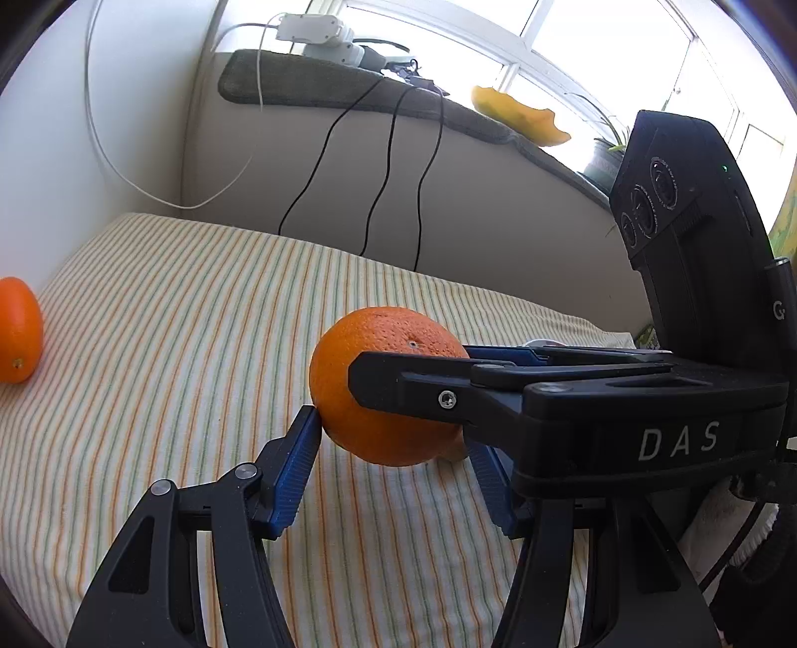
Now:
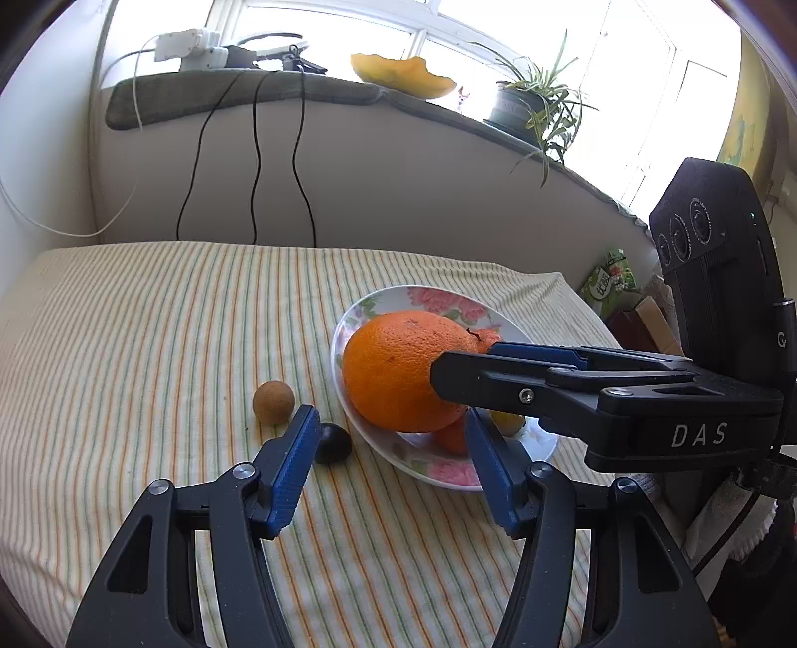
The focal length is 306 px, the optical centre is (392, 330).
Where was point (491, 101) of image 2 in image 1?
[589, 156]
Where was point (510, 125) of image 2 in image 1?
[604, 184]
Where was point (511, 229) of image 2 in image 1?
[589, 283]
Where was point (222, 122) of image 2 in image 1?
[355, 124]
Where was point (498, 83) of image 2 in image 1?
[596, 141]
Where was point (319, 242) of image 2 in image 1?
[421, 267]
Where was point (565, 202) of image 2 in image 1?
hidden
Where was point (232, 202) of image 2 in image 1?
[349, 210]
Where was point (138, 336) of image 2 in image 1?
[286, 350]
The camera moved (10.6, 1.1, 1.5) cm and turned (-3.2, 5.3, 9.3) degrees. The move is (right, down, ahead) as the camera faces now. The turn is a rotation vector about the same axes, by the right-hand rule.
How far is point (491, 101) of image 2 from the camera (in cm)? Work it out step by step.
Match in image 1: (589, 156)
Lens distortion: too large to triangulate
Depth by eye ≈ 48.5 cm
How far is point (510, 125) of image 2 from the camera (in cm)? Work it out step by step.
Match in image 1: (604, 184)
Lens distortion: too large to triangulate
Depth by eye ≈ 45.6 cm
